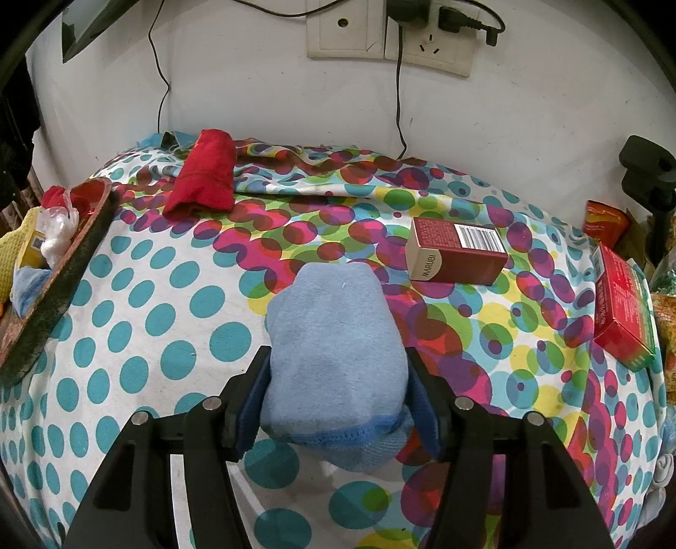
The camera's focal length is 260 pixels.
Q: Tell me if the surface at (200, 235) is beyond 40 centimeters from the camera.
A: no
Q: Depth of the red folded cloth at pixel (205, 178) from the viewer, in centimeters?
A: 18.0 centimeters
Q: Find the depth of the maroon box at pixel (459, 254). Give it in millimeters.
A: 136 millimeters
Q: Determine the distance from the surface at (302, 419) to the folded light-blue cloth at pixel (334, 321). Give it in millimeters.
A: 38 millimeters
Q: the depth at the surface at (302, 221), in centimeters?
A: 19.1 centimeters
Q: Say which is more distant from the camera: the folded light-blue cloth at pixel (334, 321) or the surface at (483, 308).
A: the surface at (483, 308)
